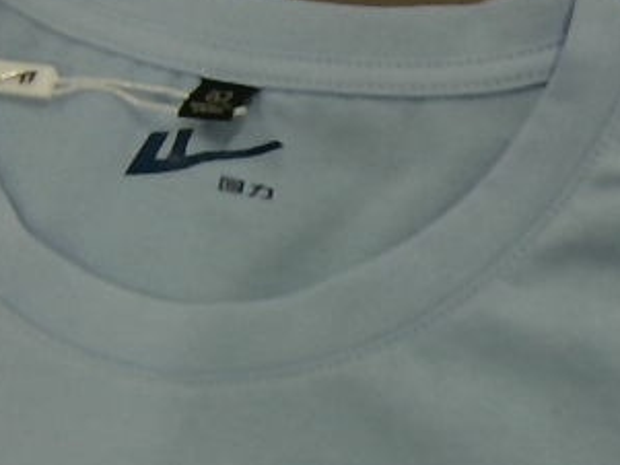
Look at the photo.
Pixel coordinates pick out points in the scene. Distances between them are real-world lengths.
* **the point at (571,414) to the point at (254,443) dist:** 7.1 centimeters
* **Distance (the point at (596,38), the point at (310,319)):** 9.5 centimeters
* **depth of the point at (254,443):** 21.5 centimeters
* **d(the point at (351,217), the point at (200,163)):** 4.0 centimeters
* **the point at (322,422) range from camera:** 21.3 centimeters
